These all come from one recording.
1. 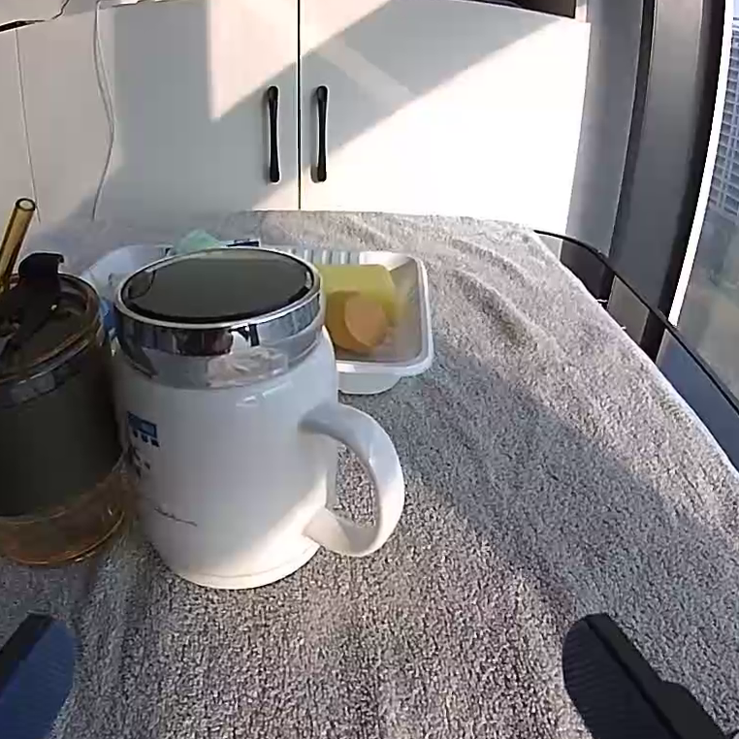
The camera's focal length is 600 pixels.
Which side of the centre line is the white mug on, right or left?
left
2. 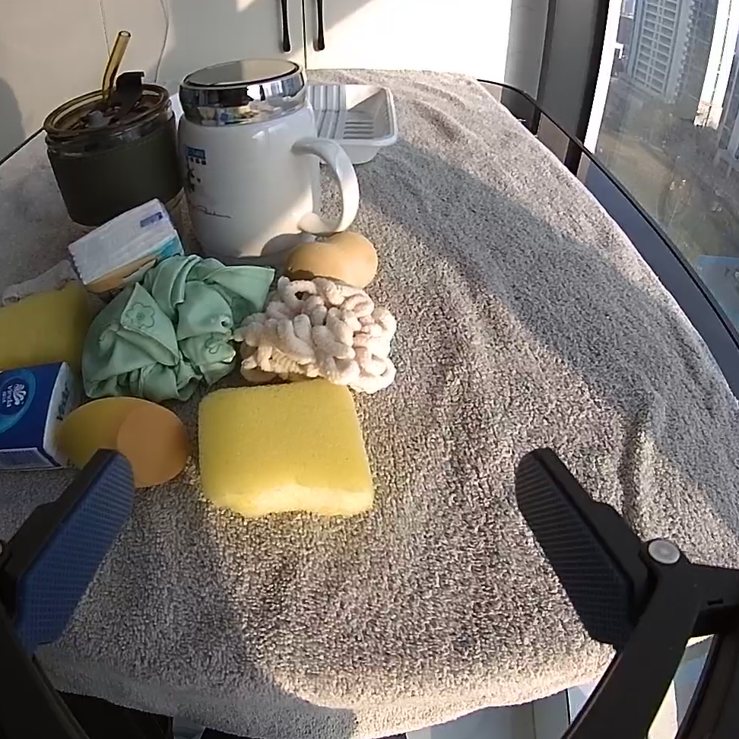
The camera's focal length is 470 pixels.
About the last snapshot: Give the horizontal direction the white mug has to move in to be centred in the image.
right
